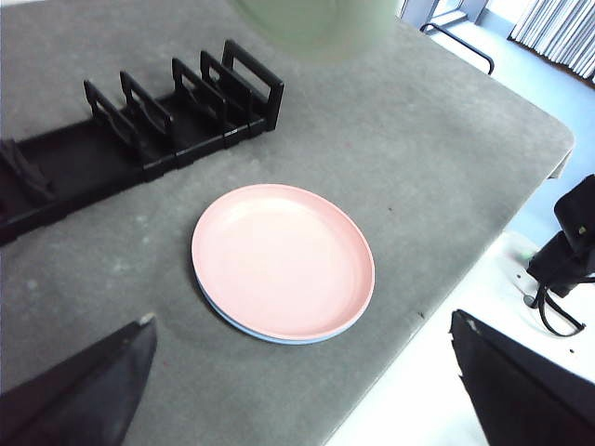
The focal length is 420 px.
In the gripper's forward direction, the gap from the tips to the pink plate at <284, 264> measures 0.328 m.
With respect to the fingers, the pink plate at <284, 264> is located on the left.
